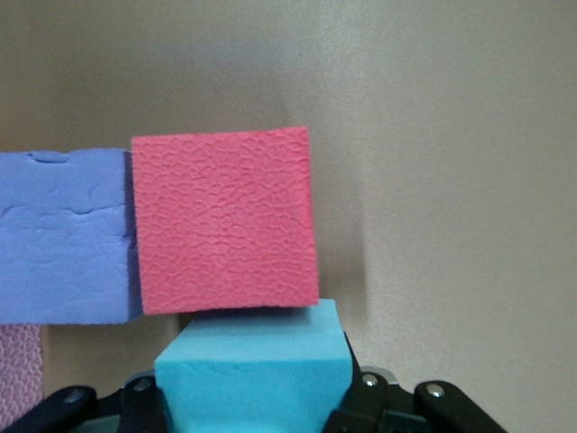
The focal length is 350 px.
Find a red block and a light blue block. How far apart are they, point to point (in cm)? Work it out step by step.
Red block: at (223, 198), depth ≈ 12.2 cm
Light blue block: at (269, 370), depth ≈ 10.1 cm
Offset in the image plane ≈ 5.4 cm
Depth offset = 12.2 - 10.1 = 2.1 cm
Total distance = √(offset in the image plane² + depth offset²) = √(5.4² + 2.1²) = 5.8 cm
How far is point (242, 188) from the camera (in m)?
0.122
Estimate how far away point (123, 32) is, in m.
0.175
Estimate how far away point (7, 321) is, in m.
0.124
